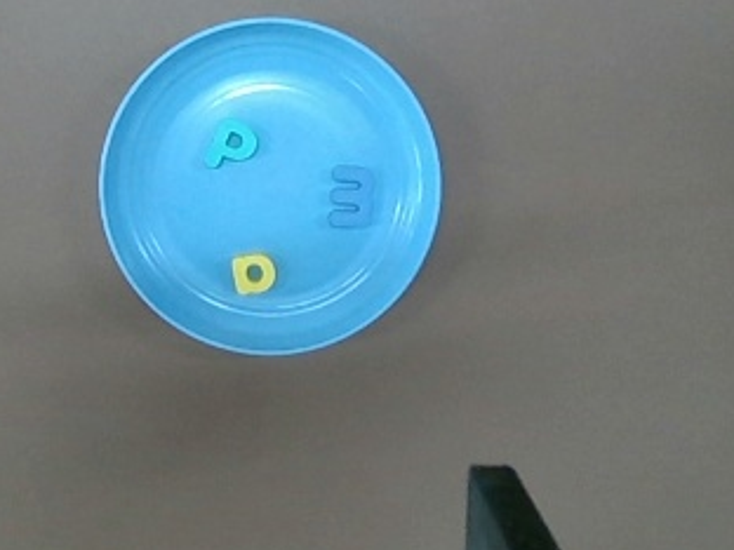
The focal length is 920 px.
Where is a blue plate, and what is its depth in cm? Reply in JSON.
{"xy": [269, 161], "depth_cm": 54.7}
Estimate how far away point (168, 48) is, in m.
0.546
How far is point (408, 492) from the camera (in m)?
0.570
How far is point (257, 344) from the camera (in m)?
0.540
